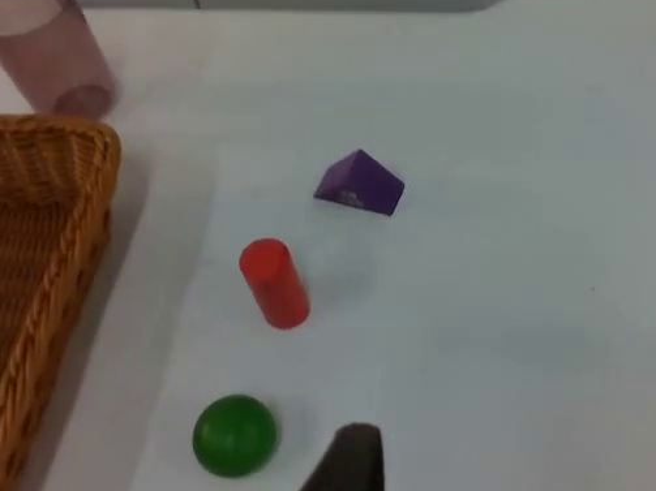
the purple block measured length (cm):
5.6
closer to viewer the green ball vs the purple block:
green ball
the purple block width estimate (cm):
3.7
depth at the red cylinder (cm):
45.2
